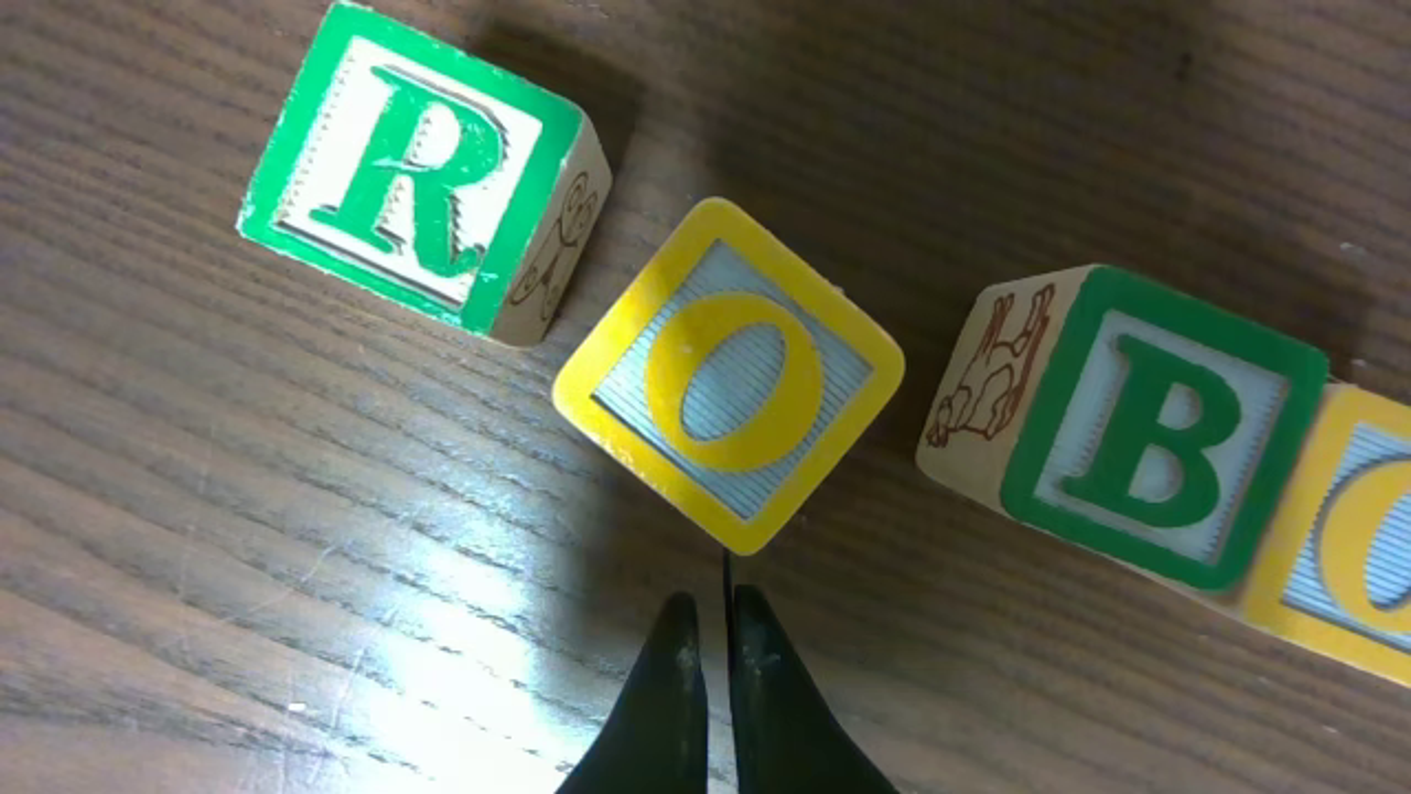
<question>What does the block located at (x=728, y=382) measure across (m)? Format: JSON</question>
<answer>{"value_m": 0.030}</answer>
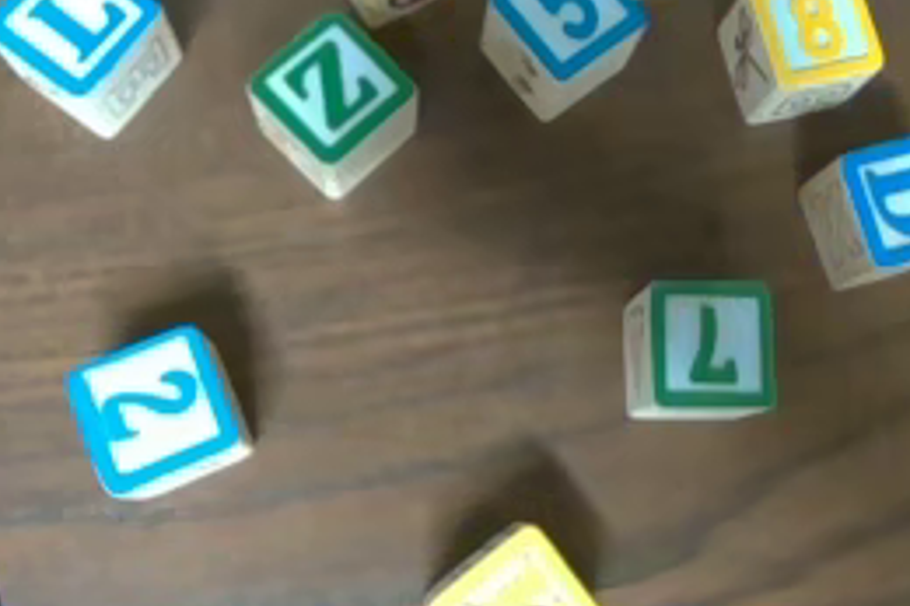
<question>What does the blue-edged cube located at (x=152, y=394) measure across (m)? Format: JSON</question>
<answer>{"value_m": 0.032}</answer>
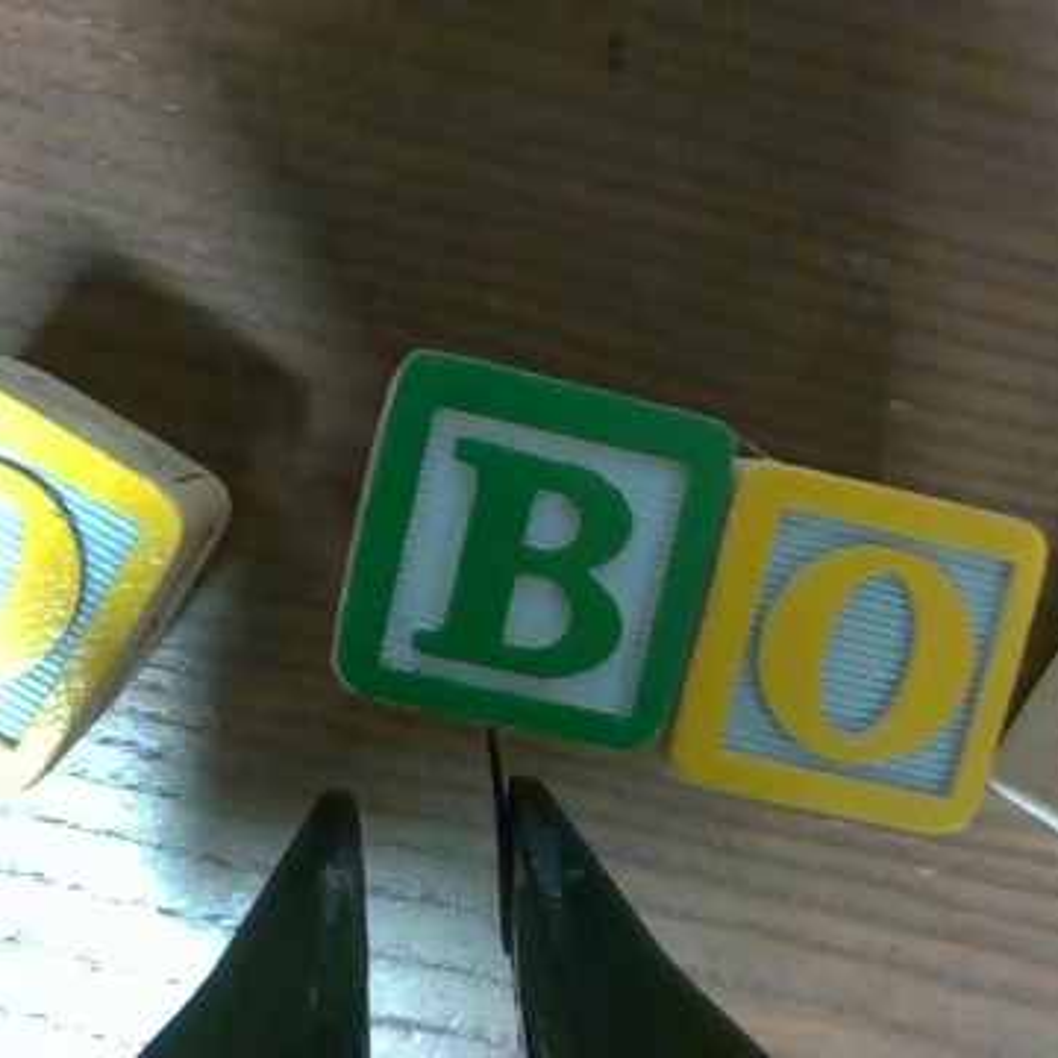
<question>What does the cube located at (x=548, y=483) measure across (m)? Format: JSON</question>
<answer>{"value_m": 0.031}</answer>
